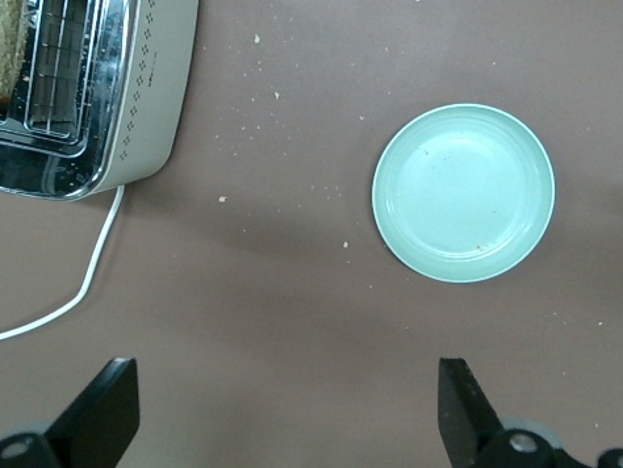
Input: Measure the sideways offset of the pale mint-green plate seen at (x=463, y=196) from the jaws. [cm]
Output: Right 16.8 centimeters
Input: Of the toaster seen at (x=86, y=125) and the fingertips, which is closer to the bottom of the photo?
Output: The fingertips
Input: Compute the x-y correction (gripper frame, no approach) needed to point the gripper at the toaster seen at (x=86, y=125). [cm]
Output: Left 17.7 centimeters and up 8.1 centimeters
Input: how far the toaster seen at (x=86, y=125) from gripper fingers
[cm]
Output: About 31.3 centimeters
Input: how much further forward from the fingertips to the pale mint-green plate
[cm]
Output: About 40.9 centimeters
